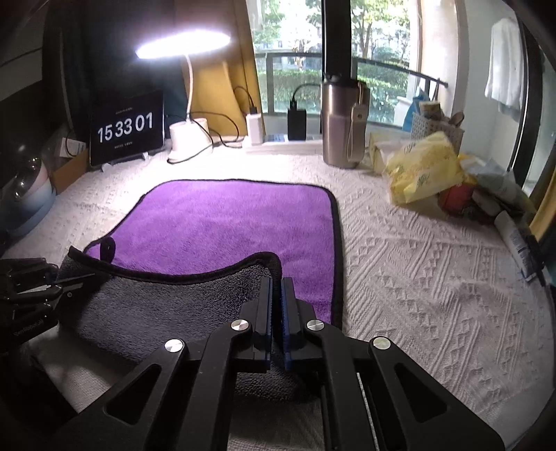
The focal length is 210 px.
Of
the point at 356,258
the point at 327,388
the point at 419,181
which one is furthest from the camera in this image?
the point at 419,181

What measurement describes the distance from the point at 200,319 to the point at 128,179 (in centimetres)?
38.5

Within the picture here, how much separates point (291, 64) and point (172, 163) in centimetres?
172.4

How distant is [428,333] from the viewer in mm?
130

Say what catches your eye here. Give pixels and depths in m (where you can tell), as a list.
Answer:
- lit desk lamp (184, 49)
- towel (226, 222): 0.251 m
- steel tumbler (342, 125): 0.316 m

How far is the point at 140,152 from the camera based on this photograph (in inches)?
18.03

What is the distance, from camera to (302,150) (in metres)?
0.420

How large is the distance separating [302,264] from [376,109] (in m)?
2.621

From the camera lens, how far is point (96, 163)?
430 mm

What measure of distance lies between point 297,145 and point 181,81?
1.145 ft

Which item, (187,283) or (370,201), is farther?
(370,201)

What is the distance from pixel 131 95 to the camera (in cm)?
42.3

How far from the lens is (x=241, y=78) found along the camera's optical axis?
15.11 inches

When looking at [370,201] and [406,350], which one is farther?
[370,201]

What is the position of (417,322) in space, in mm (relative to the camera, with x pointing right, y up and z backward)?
(121, -82, -141)

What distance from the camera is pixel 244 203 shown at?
0.922 ft

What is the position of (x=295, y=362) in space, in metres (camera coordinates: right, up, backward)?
(0.007, -0.047, -0.064)

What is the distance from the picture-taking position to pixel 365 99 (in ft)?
0.915
